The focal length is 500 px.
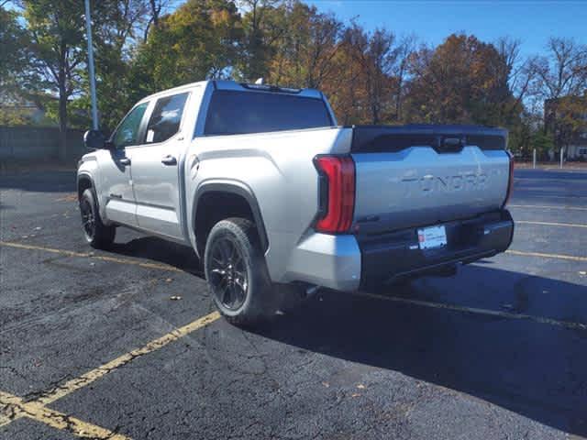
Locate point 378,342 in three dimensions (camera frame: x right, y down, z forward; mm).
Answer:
(636, 917, 3713)

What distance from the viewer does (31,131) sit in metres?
26.7

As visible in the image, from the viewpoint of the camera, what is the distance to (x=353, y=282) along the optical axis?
305 cm

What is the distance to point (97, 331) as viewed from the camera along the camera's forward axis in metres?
3.94

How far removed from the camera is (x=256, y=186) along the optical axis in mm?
3521

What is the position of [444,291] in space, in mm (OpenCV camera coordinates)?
(1482, 707, 4867)

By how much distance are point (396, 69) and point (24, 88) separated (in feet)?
86.4

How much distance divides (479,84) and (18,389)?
47770 millimetres

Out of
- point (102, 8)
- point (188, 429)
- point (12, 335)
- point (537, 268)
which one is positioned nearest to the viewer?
point (188, 429)

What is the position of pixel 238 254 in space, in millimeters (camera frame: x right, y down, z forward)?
(-434, 269, 3871)

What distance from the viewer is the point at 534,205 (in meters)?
11.1

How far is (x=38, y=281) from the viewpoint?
5.29 meters

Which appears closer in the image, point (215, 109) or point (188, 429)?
point (188, 429)

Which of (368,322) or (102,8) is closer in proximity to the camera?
(368,322)

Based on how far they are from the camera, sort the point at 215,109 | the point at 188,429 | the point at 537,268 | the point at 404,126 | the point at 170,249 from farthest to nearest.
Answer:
the point at 170,249 → the point at 537,268 → the point at 215,109 → the point at 404,126 → the point at 188,429

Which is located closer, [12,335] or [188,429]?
[188,429]

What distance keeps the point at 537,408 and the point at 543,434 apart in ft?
0.82

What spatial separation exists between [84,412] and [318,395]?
133 centimetres

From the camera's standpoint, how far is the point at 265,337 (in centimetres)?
379

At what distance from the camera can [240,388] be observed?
3.03m

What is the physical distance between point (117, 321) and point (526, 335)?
128 inches

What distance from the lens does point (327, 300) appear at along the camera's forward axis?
15.3 ft

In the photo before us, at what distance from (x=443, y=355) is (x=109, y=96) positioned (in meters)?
26.6
